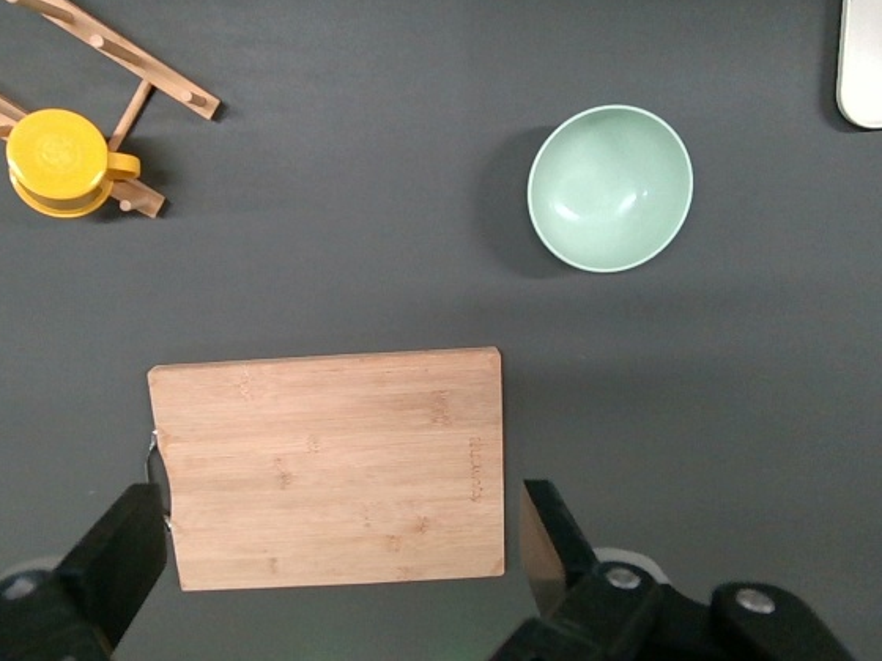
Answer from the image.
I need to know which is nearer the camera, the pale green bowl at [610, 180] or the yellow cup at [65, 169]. yellow cup
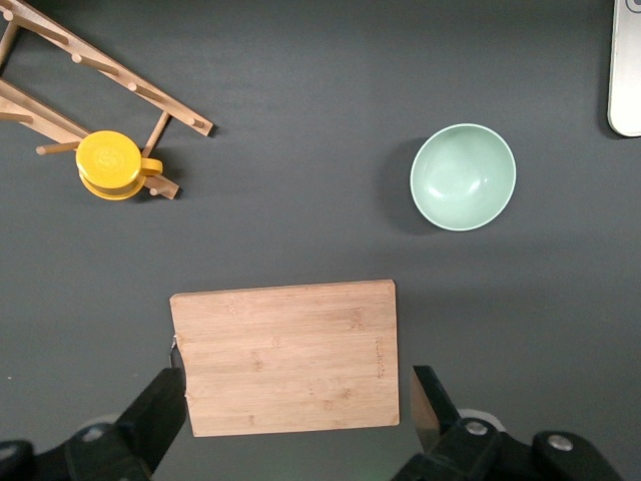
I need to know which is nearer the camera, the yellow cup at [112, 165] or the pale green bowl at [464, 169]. yellow cup
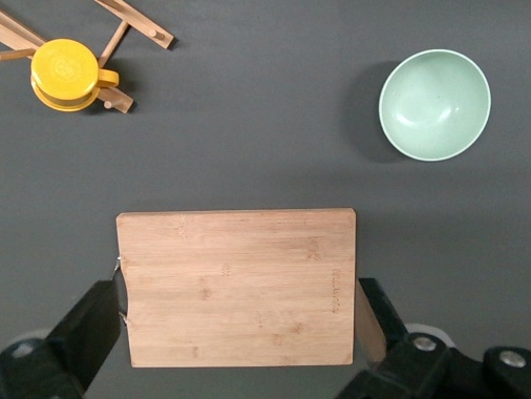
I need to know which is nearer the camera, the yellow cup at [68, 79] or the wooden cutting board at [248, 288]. yellow cup
